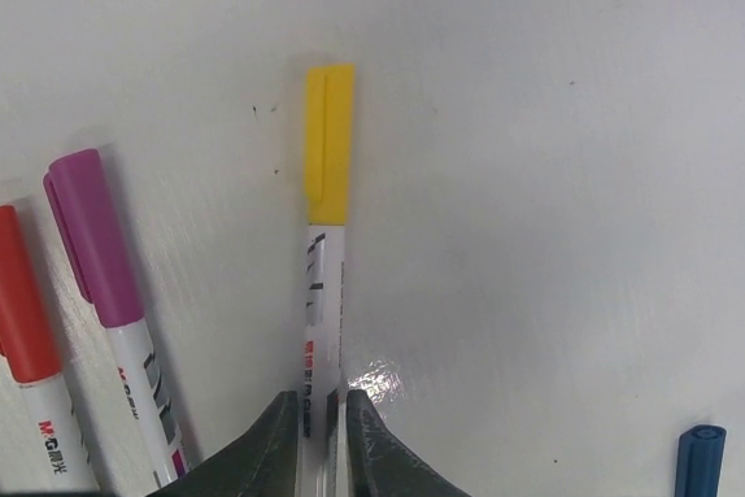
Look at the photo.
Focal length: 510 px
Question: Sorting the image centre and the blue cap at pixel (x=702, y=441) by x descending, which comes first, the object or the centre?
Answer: the object

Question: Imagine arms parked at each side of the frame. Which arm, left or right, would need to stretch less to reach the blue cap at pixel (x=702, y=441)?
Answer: right

